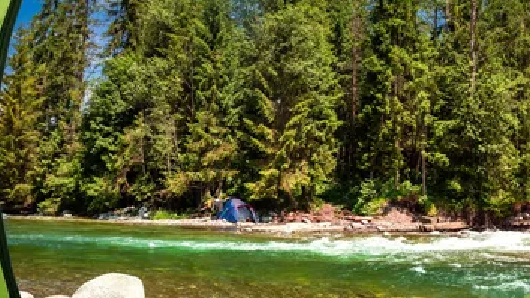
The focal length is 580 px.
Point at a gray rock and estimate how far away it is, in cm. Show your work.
Pixel: (119, 286)
Endpoints: (83, 283), (144, 291)
Apparent size = √((144 − 83)² + (291 − 283)²) = 62 px
Physical size ≈ 43.9 cm
Depth = focal length × physical size ÷ apparent size = 580 × 43.9 ÷ 62 = 410.7 cm
